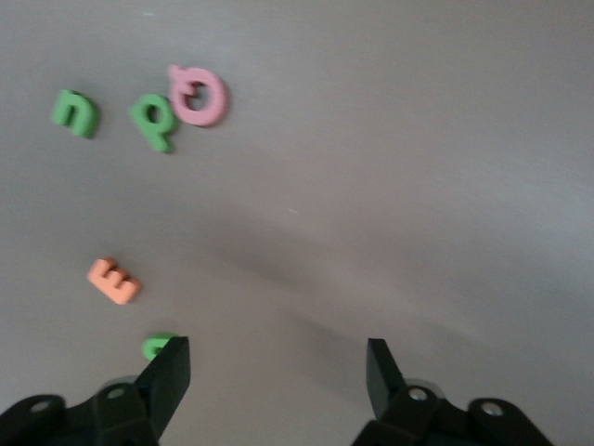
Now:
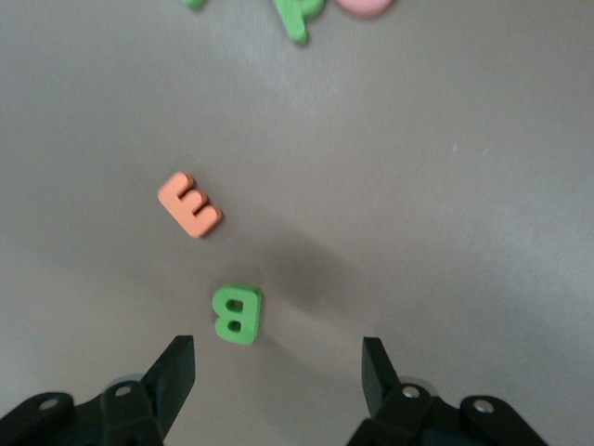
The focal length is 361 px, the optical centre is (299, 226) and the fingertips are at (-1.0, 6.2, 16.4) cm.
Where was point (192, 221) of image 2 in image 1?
[117, 292]
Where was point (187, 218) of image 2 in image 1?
[112, 291]
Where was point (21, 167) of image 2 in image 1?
out of view
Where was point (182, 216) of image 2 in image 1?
[108, 290]
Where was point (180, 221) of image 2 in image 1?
[107, 294]
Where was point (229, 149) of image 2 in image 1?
[134, 235]
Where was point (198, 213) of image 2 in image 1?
[120, 286]
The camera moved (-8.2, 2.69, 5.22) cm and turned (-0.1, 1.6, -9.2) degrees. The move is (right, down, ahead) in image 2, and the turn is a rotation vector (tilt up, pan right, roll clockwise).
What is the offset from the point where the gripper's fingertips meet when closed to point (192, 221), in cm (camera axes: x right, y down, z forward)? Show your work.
Match in image 1: (117, 292)
Lens distortion: small
Corrected for the turn = (117, 292) rotated by (0.1, -1.6, 9.2) degrees = (96, 261)
Parallax in x = 96 − 192 = -96 px
Pixels from centre = 96 − 299 = -203 px
Depth = (focal length × move right − pixels from centre × move ahead) ÷ parallax = (361 × (-8.2) − (-203) × 5.22) ÷ (-96) = (-2960.2 − (-1059.66)) ÷ (-96) = -1900.54 ÷ (-96) = 19.8 cm
Right of the camera = (x − centre x) × depth ÷ focal length = (192 − 299) × 19.8 ÷ 361 = -5.9 cm
Down from the camera = (y − centre y) × depth ÷ focal length = (221 − 226) × 19.8 ÷ 361 = -0.3 cm
Offset = (right, down, depth) − fingertips = (-5.9, -0.3, 19.8) − (-1.0, 6.2, 16.4) = (-4.9, -6.5, 3.4) cm
Between the fingers? no
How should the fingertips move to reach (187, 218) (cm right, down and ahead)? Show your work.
Match in image 1: (112, 291)
Lens distortion: small
Corrected for the turn = (112, 291) rotated by (0.1, -1.6, 9.2) degrees = (91, 259)
Parallax in x = 91 − 187 = -96 px
Pixels from centre = 91 − 299 = -208 px
Depth = (focal length × move right − pixels from centre × move ahead) ÷ parallax = (361 × (-8.2) − (-208) × 5.22) ÷ (-96) = (-2960.2 − (-1085.76)) ÷ (-96) = -1874.44 ÷ (-96) = 19.5 cm
Right of the camera = (x − centre x) × depth ÷ focal length = (187 − 299) × 19.5 ÷ 361 = -6.0 cm
Down from the camera = (y − centre y) × depth ÷ focal length = (218 − 226) × 19.5 ÷ 361 = -0.4 cm
Offset = (right, down, depth) − fingertips = (-6.0, -0.4, 19.5) − (-1.0, 6.2, 16.4) = (-5.0, -6.6, 3.1) cm
Between the fingers? no
